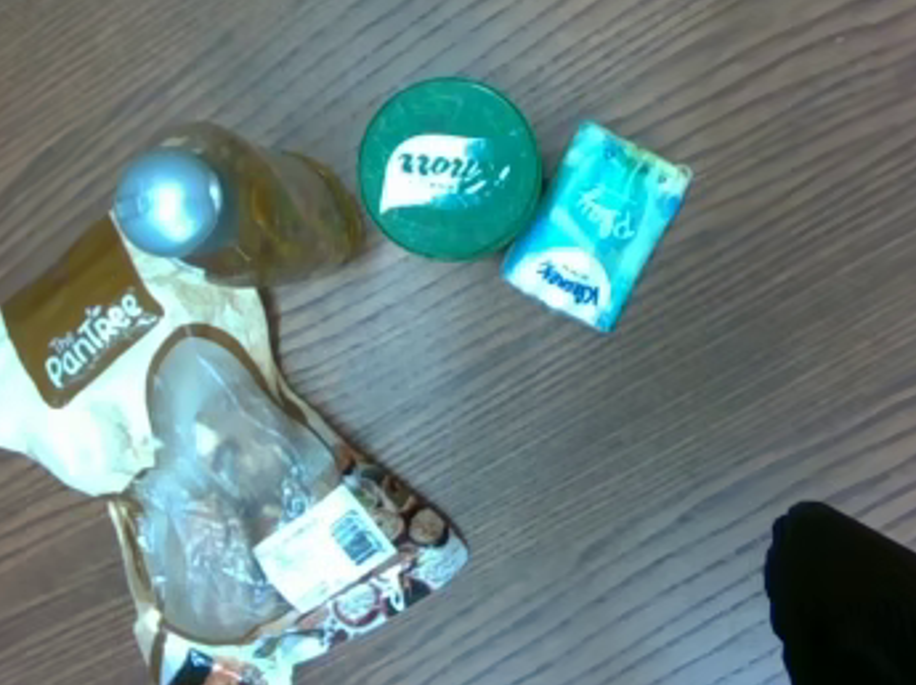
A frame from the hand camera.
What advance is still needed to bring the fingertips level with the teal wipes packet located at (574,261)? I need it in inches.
I'd say 9.6 inches.
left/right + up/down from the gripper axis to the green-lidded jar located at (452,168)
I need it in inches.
To line the gripper up with the green-lidded jar located at (452,168) in its own frame, it should move 1.2 inches right and 1.4 inches down.
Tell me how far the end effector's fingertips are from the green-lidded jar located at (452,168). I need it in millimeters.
My estimate: 214 millimeters.
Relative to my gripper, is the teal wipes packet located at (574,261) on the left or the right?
Right, no doubt.
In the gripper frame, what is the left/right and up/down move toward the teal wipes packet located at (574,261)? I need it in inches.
It's 3.4 inches right and 3.4 inches down in the gripper's frame.
